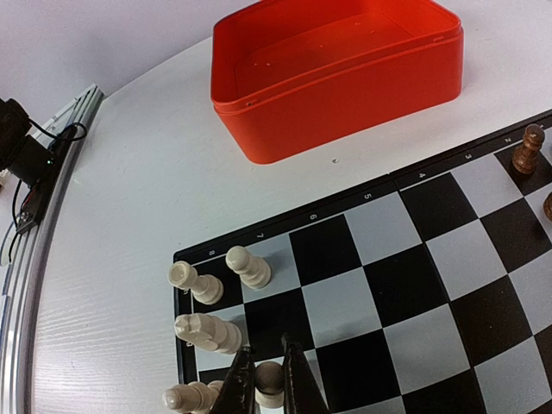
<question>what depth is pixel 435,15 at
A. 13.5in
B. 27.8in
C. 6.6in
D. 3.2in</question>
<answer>C</answer>
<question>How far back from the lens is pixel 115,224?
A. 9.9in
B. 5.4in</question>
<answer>A</answer>
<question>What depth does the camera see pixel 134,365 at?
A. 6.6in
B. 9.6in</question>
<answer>A</answer>
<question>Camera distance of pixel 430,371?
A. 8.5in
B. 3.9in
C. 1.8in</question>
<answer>B</answer>
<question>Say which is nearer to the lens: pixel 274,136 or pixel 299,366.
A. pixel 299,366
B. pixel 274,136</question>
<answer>A</answer>
